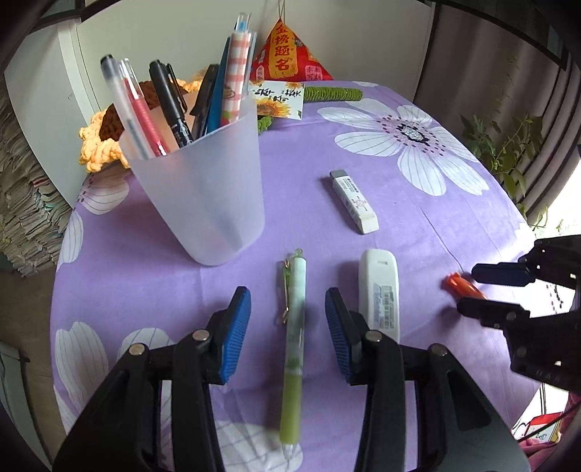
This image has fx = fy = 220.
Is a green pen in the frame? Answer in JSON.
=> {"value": true}
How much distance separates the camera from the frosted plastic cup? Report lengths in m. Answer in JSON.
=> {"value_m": 0.097}
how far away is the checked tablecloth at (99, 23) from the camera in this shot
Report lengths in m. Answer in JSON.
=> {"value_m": null}
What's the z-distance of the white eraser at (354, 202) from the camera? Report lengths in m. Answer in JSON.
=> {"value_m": 0.171}
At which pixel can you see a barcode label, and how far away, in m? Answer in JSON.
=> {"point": [380, 294], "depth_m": 0.121}
